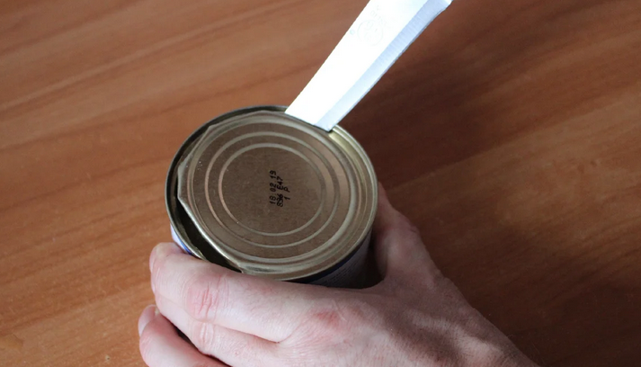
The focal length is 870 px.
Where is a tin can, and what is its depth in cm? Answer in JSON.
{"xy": [273, 198], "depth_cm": 31.3}
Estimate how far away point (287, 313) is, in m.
0.29
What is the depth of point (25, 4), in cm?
41.9
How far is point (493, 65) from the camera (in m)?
0.41
